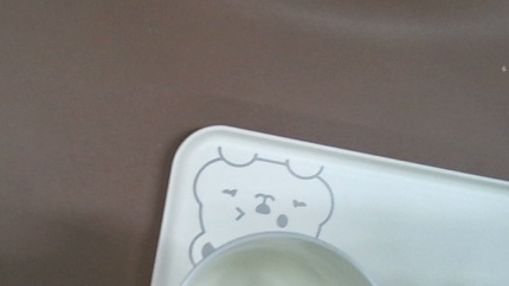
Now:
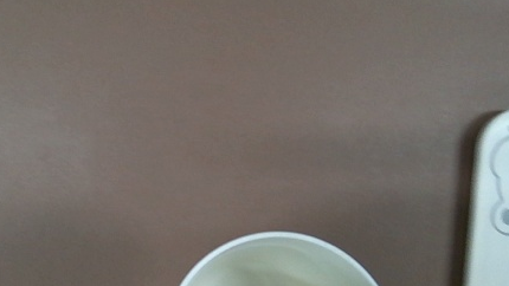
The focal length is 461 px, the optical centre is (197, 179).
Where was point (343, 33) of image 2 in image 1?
[36, 12]
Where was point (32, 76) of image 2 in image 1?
out of view
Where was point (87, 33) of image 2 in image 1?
out of view
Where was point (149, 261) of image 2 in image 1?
out of view
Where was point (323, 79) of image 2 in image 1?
[5, 61]
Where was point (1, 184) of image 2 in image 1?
out of view
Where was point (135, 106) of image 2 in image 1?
out of view
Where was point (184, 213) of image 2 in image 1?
out of view
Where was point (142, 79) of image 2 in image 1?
out of view
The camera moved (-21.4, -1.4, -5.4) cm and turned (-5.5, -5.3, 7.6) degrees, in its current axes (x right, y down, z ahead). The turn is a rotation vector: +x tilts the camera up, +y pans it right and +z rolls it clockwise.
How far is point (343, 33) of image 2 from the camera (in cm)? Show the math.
Same point in image 1: (36, 12)
Lens distortion: small
Without the rotation = (36, 12) rotated by (5.5, 5.3, -7.6) degrees = (54, -13)
Shift in x = 54 - 343 = -289 px
Pixels from centre = 54 - 197 = -143 px
Depth = (focal length · move right - pixels from centre · move ahead) / shift = (461 · (-21.4) - (-143) · (-5.4)) / (-289) = (-9865.4 - 772.2) / (-289) = -10637.6 / (-289) = 36.8 cm
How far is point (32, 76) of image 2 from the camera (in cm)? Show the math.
Same point in image 1: out of view, so can't triangulate
Estimated depth ≈ 35.9 cm
